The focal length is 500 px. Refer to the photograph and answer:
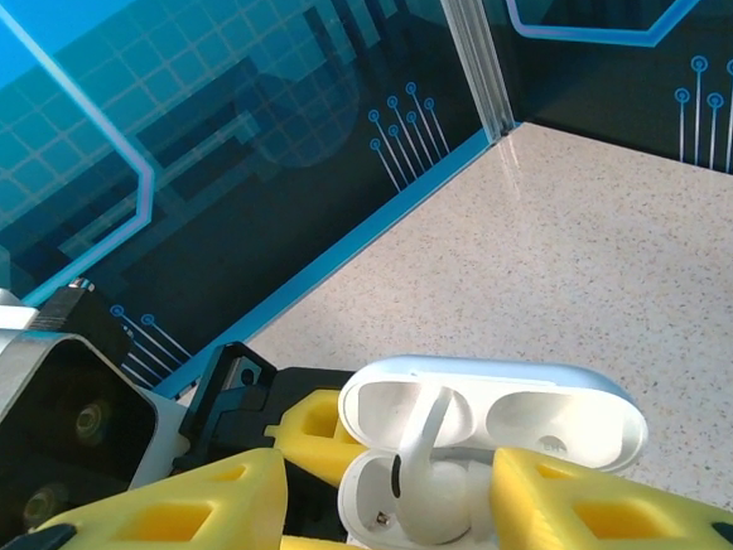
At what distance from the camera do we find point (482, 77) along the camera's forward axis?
0.791m

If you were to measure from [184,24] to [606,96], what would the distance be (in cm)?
53.2

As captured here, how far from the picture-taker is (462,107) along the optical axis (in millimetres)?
825

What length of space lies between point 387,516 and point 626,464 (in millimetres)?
49

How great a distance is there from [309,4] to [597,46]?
366 mm

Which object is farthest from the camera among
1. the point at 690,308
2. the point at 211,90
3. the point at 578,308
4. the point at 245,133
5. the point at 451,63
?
the point at 451,63

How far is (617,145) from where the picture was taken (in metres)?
0.664

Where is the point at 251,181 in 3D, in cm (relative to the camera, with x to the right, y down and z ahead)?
(-16.2, -13.3, 70.9)

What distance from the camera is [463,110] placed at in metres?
0.829

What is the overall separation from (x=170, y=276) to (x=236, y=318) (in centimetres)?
12.5

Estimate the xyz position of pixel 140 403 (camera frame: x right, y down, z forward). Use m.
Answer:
(-0.056, 0.032, 0.122)

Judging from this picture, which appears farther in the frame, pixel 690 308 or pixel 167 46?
pixel 167 46

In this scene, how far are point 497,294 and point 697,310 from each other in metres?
0.201

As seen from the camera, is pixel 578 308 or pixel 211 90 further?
pixel 211 90

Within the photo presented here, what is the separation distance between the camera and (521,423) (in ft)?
0.319

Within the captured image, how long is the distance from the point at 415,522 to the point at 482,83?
80.8 cm

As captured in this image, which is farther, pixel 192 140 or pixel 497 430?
pixel 192 140

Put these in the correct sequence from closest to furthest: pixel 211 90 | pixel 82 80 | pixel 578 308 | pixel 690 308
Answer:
pixel 690 308
pixel 578 308
pixel 82 80
pixel 211 90

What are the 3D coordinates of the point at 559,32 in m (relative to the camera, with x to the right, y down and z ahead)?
(0.250, -0.314, 0.635)

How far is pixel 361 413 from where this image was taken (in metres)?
0.104

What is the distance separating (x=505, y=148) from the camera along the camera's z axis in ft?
2.537

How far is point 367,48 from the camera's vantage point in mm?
707

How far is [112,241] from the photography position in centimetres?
65.5
